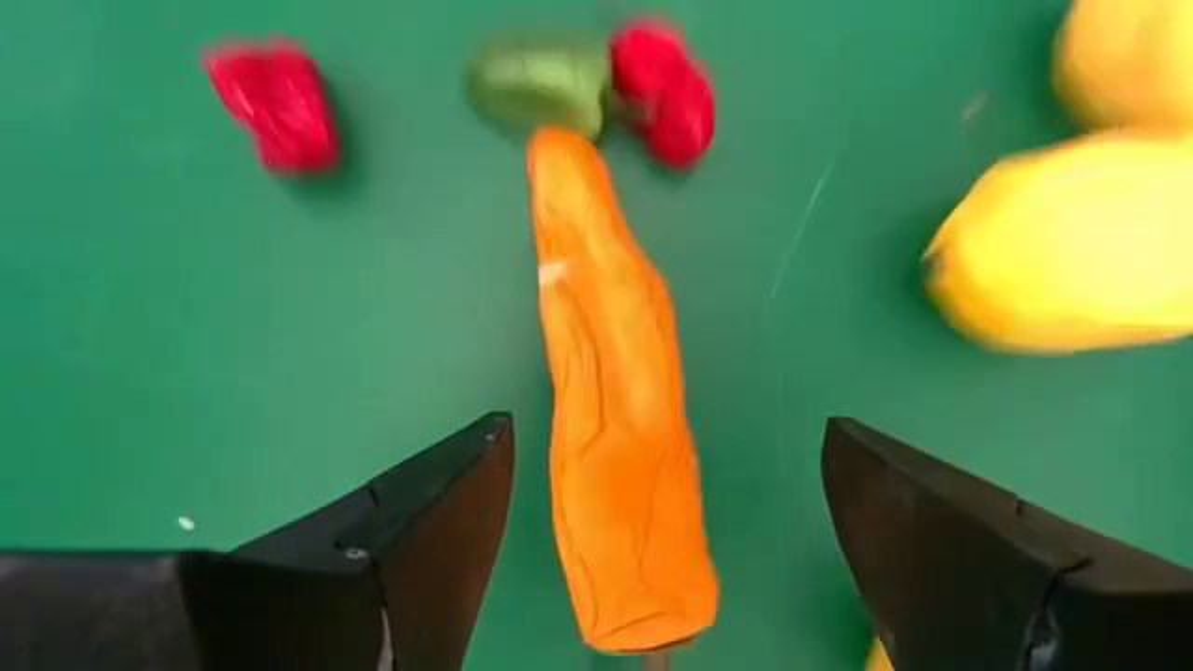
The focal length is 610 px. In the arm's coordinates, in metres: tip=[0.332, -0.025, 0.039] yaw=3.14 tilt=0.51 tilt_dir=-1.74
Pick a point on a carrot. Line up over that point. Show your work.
Carrot: pixel (616, 403)
Where the gripper would land: (648, 447)
Error right in the image ≈ -0.006 m
Error up in the image ≈ 0.009 m
Image right, in the arm's axes = (cos(yaw), sin(yaw)) = (cos(3.14), sin(3.14)) = (-1.000, 0.002)
Image up, in the arm's axes = (-sin(yaw), cos(yaw)) = (-0.002, -1.000)
Move = error right * image right + error up * image up = -0.006 * (-1.000, 0.002) + 0.009 * (-0.002, -1.000) = (0.006, -0.009) m
New position = tip + move = (0.332, -0.025) + (0.006, -0.009) = (0.338, -0.034) m
Length of the move = sqrt(0.006^2 + (-0.009)^2) = 0.011 m
Already lined up (within 0.02 m)? 0.011 < 0.02, so yes
